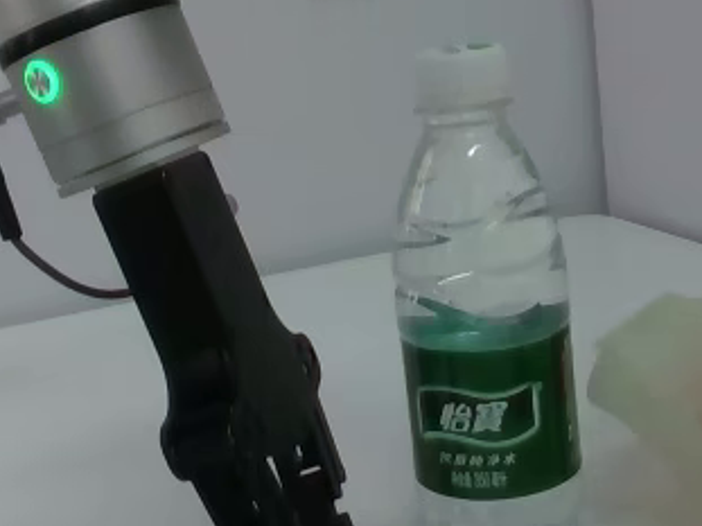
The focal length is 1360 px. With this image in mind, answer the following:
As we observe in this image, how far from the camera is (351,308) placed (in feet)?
2.716

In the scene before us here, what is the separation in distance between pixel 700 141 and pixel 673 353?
1.157 ft

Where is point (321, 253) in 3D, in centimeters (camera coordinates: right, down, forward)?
(-2.0, -0.6, 94.7)

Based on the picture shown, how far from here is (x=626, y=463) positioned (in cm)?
55.2

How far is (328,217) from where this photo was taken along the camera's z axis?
0.941m

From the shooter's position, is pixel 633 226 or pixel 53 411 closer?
pixel 53 411

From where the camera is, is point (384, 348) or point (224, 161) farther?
point (224, 161)

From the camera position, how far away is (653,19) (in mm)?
888

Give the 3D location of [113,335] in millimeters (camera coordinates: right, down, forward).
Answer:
(-142, 43, 828)

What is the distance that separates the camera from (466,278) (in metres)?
0.444

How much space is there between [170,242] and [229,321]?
30 mm

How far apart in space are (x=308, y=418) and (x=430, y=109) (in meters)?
0.108

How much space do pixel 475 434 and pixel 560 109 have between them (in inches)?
22.25

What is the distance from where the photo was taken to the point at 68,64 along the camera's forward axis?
0.395 m

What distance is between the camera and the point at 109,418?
2.239 feet

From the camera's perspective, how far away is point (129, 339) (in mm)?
814

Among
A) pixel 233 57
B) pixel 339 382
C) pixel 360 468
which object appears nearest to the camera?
pixel 360 468

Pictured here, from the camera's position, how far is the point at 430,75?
0.438 m

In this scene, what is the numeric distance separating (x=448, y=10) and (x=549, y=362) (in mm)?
521

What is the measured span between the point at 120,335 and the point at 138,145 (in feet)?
1.449

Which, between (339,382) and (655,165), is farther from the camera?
(655,165)

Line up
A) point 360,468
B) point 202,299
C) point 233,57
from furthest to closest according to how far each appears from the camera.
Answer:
1. point 233,57
2. point 360,468
3. point 202,299

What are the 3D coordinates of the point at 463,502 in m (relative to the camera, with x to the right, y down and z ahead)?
(0.038, 0.081, 0.463)
